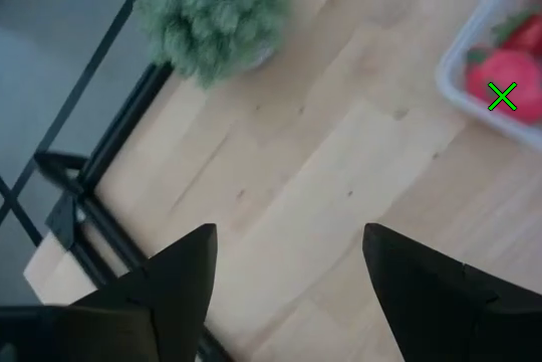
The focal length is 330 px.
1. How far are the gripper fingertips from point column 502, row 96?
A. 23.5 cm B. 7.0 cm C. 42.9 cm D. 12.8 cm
A
